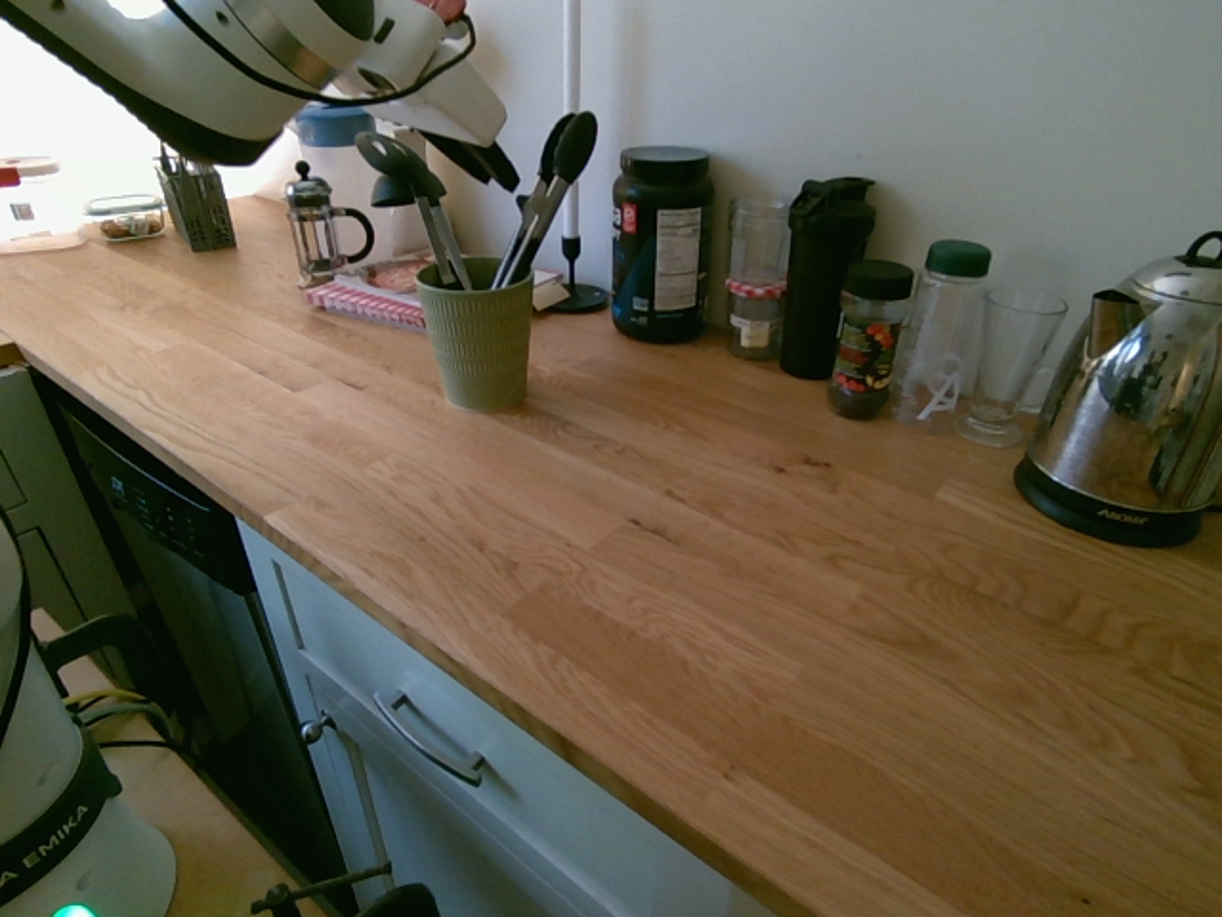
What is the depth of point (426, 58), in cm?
58.0
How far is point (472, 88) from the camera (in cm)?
60.7
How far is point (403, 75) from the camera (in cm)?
57.5
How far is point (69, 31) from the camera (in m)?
0.44
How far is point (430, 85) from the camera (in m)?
0.59
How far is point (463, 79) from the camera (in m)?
0.60
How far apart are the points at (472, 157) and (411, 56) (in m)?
0.14
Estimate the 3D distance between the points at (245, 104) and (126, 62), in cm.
6.8
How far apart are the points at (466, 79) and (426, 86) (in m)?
0.03
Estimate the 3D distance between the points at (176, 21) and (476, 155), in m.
0.27
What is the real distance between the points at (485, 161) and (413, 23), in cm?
15.6
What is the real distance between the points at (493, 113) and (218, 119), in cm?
21.4
